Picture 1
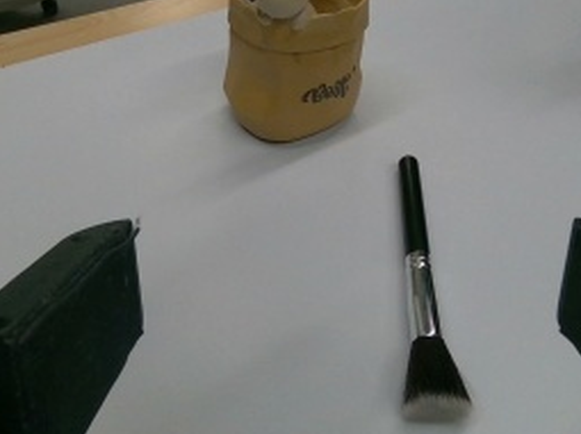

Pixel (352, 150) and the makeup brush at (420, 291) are 11.1 centimetres apart.
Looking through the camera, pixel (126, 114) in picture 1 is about 31.8 centimetres away.
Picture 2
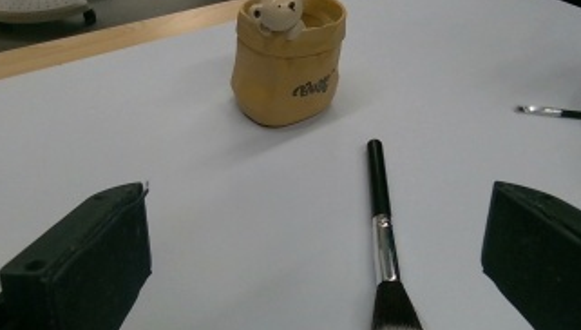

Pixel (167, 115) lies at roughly 31.1 centimetres from the camera.
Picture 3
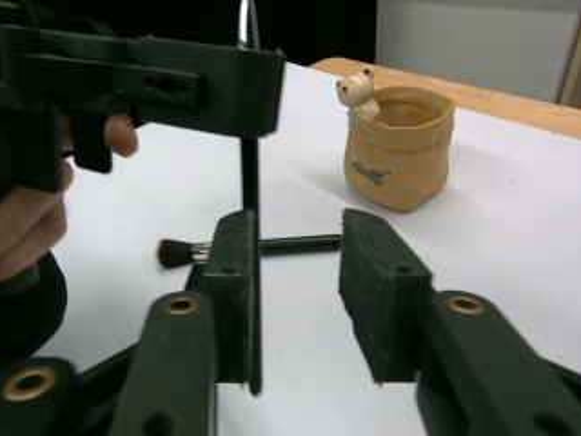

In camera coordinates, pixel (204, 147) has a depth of 46.4 centimetres.
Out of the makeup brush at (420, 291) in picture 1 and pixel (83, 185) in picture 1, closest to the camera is the makeup brush at (420, 291) in picture 1.
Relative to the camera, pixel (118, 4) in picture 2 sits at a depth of 186.6 centimetres.
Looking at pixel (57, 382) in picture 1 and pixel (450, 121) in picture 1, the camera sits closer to pixel (57, 382) in picture 1.
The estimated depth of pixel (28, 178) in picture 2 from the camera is 25.4 centimetres.
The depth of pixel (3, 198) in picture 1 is 26.5 centimetres.
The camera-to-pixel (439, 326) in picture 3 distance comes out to 6.8 centimetres.
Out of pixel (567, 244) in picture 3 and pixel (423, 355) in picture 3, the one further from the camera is pixel (567, 244) in picture 3.
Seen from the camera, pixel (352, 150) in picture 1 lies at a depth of 29.8 centimetres.
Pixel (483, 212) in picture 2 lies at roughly 25.8 centimetres from the camera.
